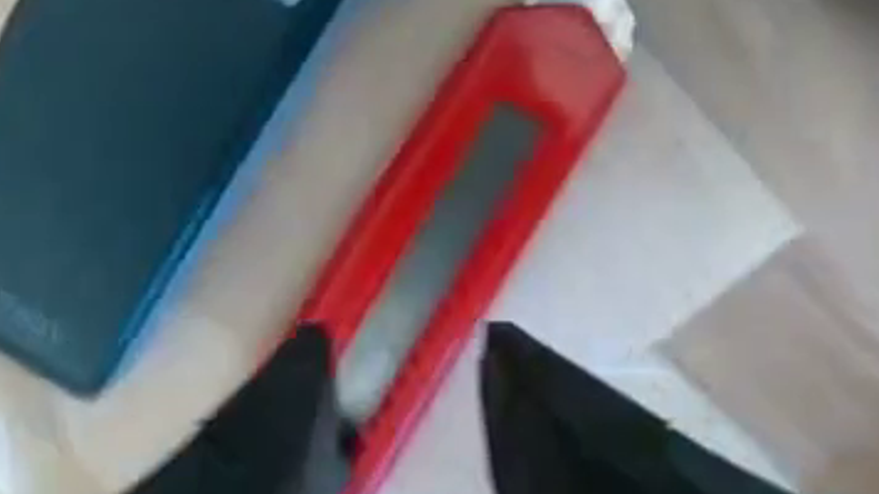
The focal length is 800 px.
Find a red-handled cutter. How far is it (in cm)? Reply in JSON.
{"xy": [458, 203], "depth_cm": 13.1}
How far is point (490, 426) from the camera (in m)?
0.104
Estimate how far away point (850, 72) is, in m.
0.127
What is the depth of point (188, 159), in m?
0.129
